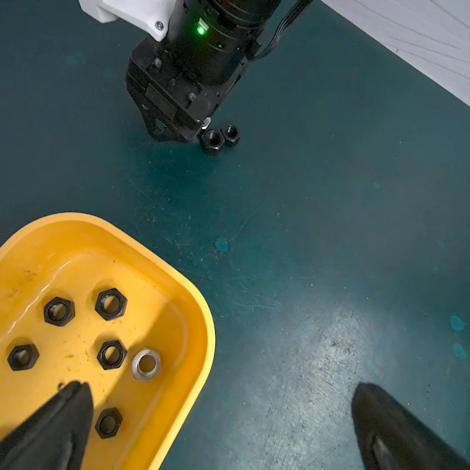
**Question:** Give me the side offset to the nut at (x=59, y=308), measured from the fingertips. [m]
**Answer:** Probably 0.140 m to the left.

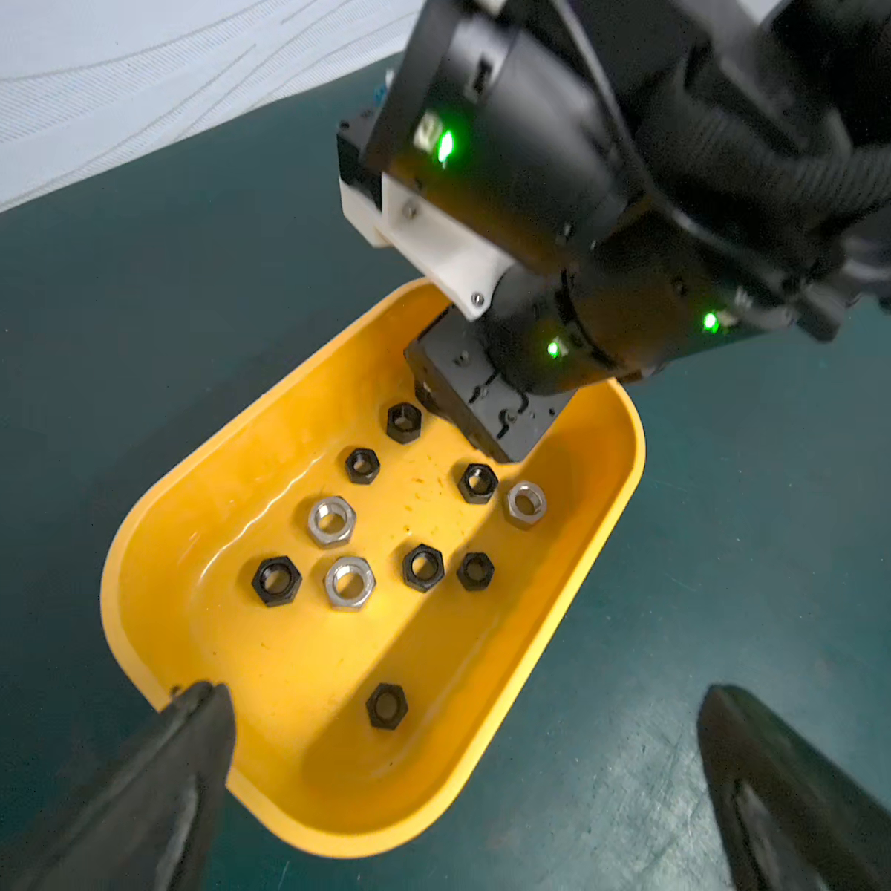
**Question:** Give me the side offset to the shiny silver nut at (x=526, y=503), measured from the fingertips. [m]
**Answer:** Probably 0.036 m to the right.

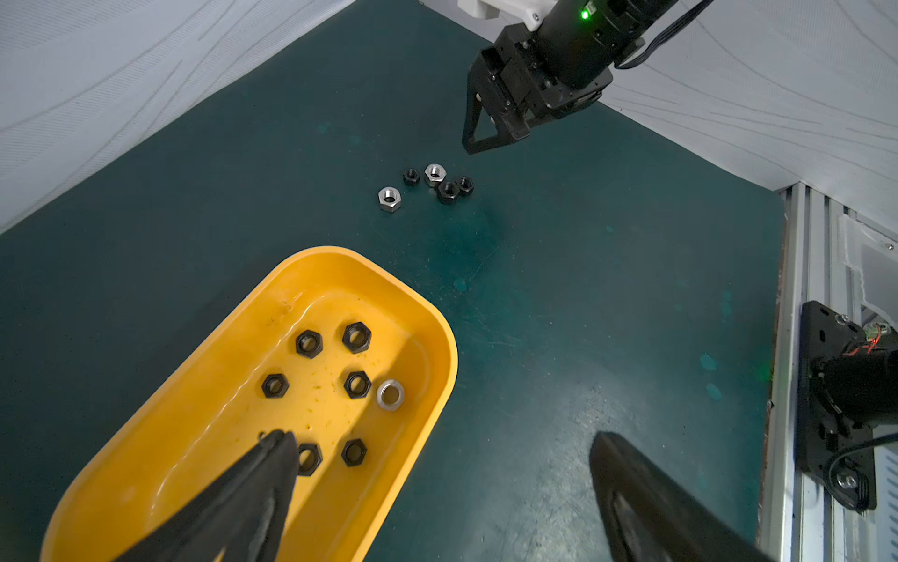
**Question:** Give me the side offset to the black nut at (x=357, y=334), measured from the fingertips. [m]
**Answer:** Probably 0.082 m to the left.

